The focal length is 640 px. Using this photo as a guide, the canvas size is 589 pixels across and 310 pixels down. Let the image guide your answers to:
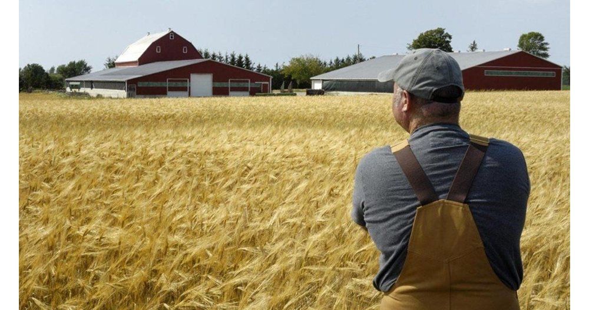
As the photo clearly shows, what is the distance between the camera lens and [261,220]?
4.91 metres

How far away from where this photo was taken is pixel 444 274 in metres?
2.46

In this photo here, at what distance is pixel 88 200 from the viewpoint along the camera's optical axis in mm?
5297

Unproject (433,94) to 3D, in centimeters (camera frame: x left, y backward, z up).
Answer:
(-56, -258, 24)

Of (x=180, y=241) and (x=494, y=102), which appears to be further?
(x=494, y=102)

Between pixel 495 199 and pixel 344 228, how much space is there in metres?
2.19

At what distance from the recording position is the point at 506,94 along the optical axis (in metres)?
45.5

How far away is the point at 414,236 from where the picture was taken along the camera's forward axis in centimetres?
247

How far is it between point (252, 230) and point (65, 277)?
4.14 feet

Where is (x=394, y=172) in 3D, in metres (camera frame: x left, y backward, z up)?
(-0.38, -2.46, -0.07)

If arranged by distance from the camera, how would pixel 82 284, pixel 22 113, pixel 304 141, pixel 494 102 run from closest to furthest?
pixel 82 284, pixel 304 141, pixel 22 113, pixel 494 102

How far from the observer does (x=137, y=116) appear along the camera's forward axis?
2033 centimetres

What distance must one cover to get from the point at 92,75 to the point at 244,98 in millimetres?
34983

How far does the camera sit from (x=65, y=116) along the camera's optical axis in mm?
19609

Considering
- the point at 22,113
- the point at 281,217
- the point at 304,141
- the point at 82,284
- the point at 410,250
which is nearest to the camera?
the point at 410,250

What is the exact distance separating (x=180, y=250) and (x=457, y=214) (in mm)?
2203

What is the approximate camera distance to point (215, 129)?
1267 cm

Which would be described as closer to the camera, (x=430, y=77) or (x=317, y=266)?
(x=430, y=77)

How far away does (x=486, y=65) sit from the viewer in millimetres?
63281

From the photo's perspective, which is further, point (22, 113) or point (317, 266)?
point (22, 113)

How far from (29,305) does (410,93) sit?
2482 mm

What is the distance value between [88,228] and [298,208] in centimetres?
162

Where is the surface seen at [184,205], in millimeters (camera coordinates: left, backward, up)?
(873, -5086, -403)
